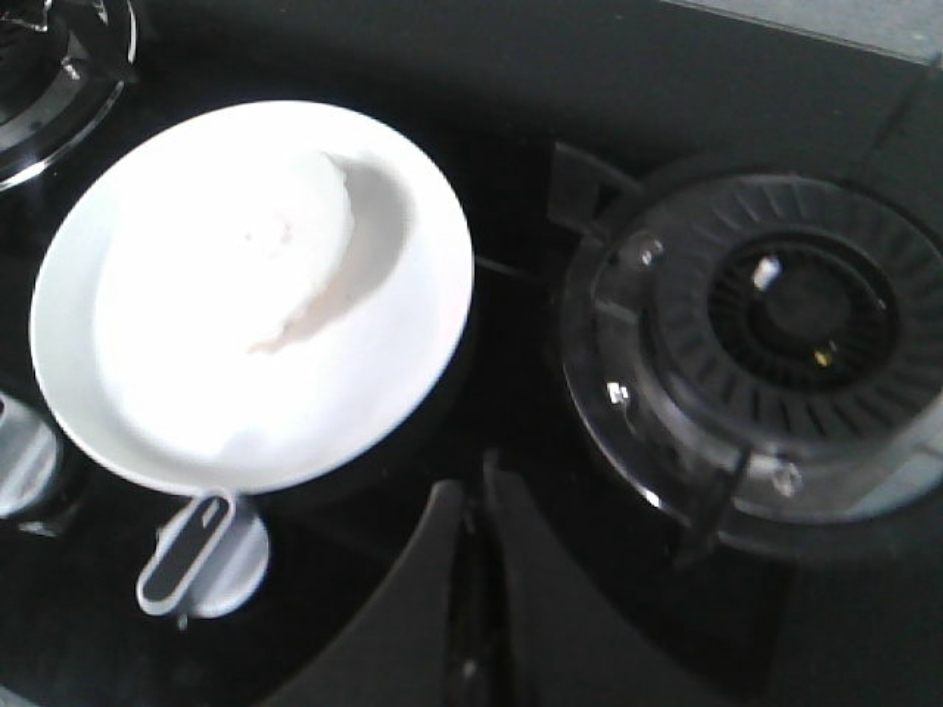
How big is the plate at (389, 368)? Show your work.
Physical size ~ 18.4 cm
Opposite edges: (56, 419), (446, 179)
Apparent size = sqrt((446 - 56)**2 + (419 - 179)**2) = 458 px
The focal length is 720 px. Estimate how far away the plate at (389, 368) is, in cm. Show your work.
Depth = focal length * physical size / apparent size = 720 * 18.4 / 458 = 28.9 cm
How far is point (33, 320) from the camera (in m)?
0.30
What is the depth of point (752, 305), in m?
0.28
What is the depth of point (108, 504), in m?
0.29
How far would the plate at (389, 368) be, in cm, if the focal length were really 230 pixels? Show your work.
Depth = focal length * physical size / apparent size = 230 * 18.4 / 458 = 9.2 cm
